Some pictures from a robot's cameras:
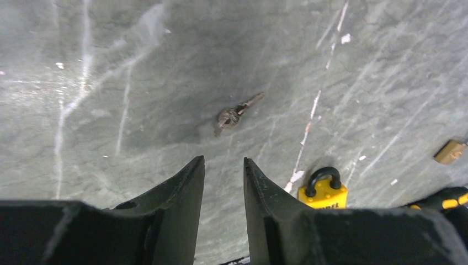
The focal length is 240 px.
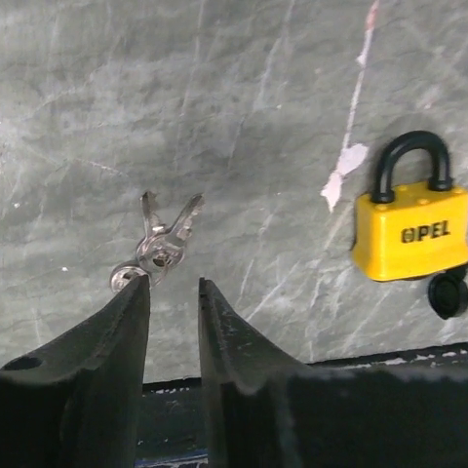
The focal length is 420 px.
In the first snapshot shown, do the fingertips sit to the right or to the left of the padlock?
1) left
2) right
1
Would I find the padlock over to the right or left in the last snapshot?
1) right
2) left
1
